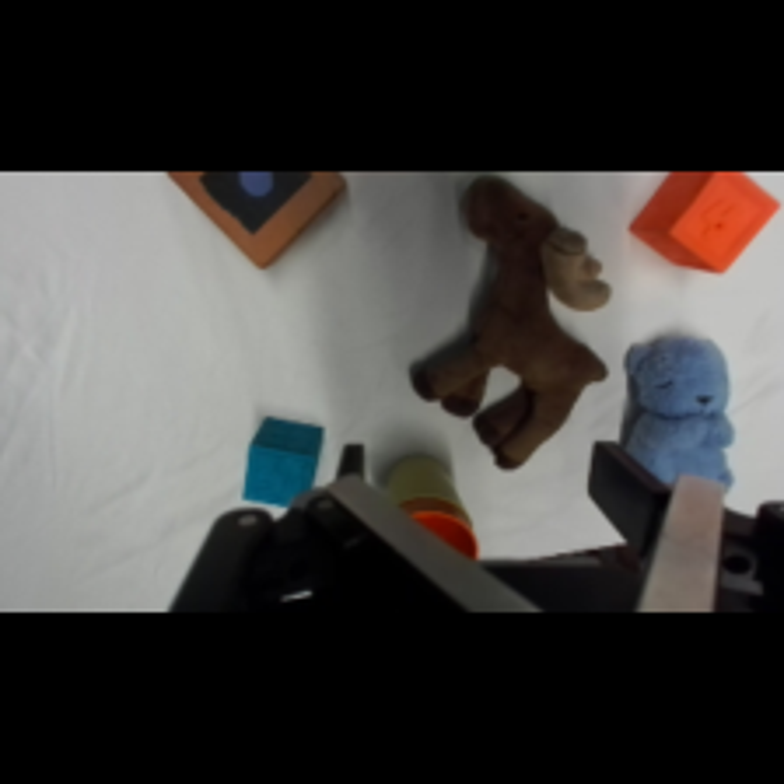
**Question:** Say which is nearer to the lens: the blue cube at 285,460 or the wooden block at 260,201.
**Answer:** The wooden block

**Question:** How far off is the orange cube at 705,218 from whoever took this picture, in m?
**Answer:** 0.292 metres

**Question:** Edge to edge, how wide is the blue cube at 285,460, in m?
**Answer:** 0.052 metres

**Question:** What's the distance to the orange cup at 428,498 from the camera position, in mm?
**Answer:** 333 millimetres

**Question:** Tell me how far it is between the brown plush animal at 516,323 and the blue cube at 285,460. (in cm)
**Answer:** 21.5 centimetres

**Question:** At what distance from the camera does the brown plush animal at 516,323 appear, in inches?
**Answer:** 12.3 inches

